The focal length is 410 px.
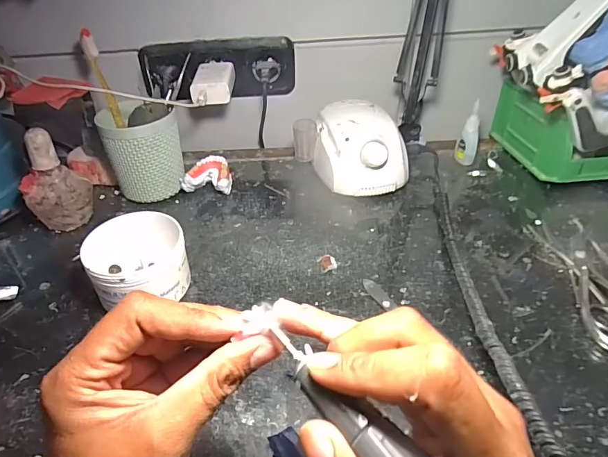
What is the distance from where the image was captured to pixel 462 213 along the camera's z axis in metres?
0.500

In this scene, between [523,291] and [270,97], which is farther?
[270,97]

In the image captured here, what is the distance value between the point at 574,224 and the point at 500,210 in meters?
0.073

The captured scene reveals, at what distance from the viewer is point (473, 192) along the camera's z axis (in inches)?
21.40

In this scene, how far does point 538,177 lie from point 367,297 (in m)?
0.317

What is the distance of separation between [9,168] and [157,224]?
26.8cm

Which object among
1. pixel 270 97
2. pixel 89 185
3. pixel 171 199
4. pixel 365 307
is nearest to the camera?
pixel 365 307

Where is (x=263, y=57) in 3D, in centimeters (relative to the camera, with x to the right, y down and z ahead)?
(-5.9, -24.2, 58.1)

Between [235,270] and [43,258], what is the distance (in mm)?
224

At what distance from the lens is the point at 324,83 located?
0.614m

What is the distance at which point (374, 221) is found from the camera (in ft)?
1.616

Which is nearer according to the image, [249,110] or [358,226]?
[358,226]

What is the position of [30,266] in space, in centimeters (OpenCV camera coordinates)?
(-30.2, 4.2, 42.8)

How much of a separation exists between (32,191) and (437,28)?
51.4cm

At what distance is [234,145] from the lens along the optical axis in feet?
2.135

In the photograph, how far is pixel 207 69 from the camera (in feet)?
1.832

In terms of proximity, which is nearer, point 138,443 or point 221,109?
point 138,443

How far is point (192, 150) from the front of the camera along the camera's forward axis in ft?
2.104

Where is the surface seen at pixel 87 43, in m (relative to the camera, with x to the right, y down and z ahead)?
(-0.267, -0.228, 0.484)

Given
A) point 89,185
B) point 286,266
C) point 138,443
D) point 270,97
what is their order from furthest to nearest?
point 270,97
point 89,185
point 286,266
point 138,443

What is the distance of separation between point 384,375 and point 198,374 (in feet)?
0.281

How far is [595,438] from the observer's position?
0.301m

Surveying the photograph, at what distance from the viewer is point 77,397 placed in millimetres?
162
